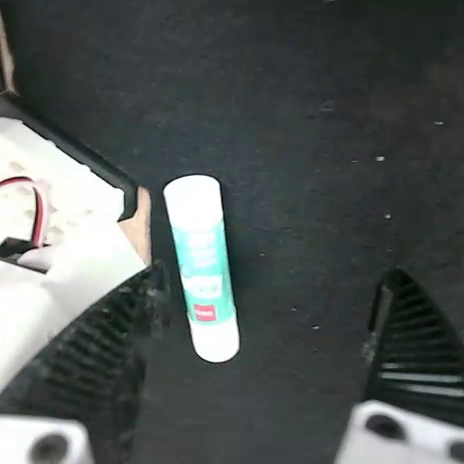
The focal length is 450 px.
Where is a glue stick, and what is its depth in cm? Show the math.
Pixel: (200, 267)
Opposite edges: (180, 273), (229, 264)
Size in the image = sqrt((229 - 180)^2 + (273 - 264)^2) = 50 px
Real size ≈ 2.0 cm
Distance from the camera = focal length * real size / size in the image = 450 * 2.0 / 50 = 18.0 cm
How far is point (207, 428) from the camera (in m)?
0.255
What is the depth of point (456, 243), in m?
0.174
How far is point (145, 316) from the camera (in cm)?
11.5
